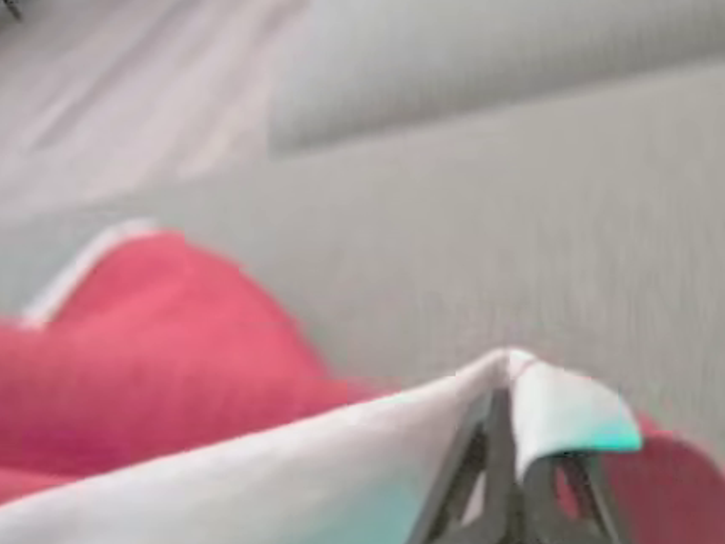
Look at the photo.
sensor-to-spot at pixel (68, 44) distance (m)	2.58
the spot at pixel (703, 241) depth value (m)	0.26
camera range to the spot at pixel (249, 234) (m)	0.38
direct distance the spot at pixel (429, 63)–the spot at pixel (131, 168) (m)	1.15
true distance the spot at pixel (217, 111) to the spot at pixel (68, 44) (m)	1.06
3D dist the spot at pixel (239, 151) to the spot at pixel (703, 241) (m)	1.32
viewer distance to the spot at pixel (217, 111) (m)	1.73
